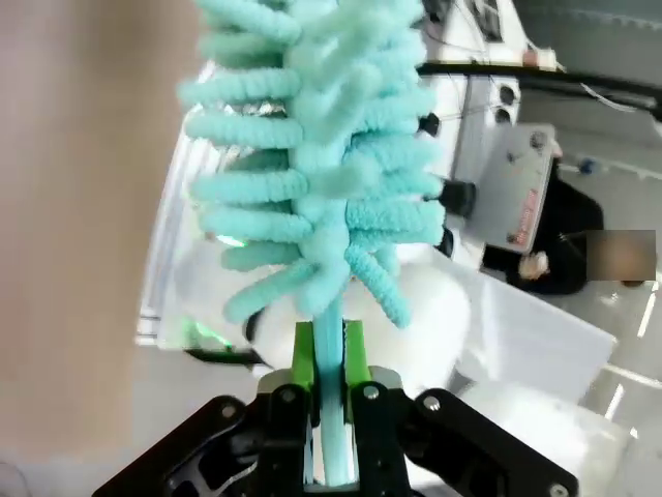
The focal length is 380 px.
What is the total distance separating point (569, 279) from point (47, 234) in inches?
69.93

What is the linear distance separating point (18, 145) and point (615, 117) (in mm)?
2822

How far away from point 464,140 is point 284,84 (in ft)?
2.967

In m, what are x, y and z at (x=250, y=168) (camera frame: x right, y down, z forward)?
(-0.022, -0.023, 0.099)

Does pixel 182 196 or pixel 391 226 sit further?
pixel 182 196

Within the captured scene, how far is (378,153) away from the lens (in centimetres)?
10.1

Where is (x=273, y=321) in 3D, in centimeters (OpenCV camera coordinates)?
(-6.5, 7.4, 40.7)

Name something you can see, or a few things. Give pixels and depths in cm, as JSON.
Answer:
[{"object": "big teal duster", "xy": [310, 155], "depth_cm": 9.5}]

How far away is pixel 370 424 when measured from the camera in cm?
9.3

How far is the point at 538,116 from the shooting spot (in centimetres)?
228.2

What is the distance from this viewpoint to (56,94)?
240 mm

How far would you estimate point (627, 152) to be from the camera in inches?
71.02

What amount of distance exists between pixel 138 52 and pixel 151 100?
0.051m

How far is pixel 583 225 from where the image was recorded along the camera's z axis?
1428 mm

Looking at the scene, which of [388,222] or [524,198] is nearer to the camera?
[388,222]

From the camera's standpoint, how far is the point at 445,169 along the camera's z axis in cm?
85.0

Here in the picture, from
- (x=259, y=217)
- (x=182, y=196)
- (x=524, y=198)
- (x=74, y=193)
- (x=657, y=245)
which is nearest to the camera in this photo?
(x=259, y=217)

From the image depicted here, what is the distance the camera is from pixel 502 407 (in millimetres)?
297
